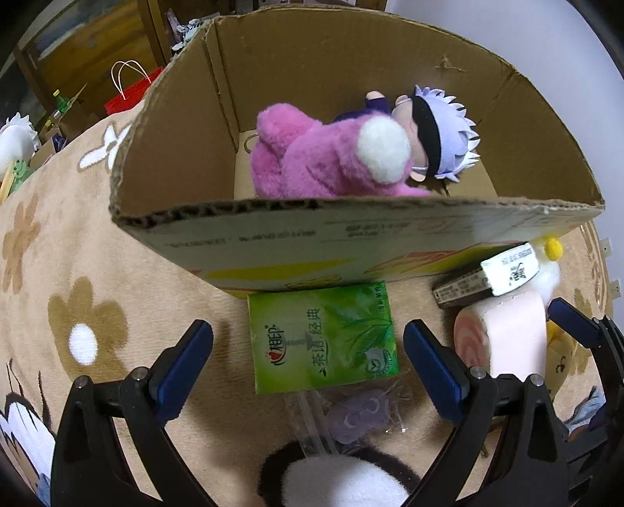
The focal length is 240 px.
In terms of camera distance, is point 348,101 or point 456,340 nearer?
point 456,340

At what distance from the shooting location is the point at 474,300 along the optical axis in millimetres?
112

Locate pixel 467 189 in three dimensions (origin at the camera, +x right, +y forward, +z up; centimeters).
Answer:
(13.9, 16.8, 5.6)

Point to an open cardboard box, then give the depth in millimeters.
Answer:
(351, 238), 57 millimeters

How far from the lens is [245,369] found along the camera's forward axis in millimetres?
128

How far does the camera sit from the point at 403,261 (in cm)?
8.9

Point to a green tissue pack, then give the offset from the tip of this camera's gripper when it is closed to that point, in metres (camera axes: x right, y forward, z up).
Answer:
[323,335], offset (0.008, -0.021, -0.004)

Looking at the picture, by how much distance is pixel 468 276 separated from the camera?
0.347 feet

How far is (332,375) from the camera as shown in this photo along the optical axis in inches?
4.11

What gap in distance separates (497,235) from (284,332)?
0.101 m

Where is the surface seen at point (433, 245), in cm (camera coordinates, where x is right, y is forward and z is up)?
(4.2, 7.2, 0.3)

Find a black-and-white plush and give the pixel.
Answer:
(343,479)

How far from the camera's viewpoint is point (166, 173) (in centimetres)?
6.4

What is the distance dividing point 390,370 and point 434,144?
0.144m

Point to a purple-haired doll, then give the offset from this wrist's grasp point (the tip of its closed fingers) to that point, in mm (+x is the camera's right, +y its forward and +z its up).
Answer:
(440, 132), offset (93, 1, 119)

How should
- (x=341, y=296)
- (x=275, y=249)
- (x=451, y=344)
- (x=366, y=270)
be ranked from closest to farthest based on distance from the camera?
1. (x=275, y=249)
2. (x=366, y=270)
3. (x=341, y=296)
4. (x=451, y=344)

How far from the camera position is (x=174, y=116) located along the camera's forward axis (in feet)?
0.211

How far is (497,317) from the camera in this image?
0.093 m

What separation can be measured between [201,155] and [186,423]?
15.9 cm

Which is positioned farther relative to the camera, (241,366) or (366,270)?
(241,366)

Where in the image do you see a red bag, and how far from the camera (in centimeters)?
[132, 93], 42.4 centimeters

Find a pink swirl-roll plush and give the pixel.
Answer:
(507, 335)

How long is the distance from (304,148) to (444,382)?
0.105m
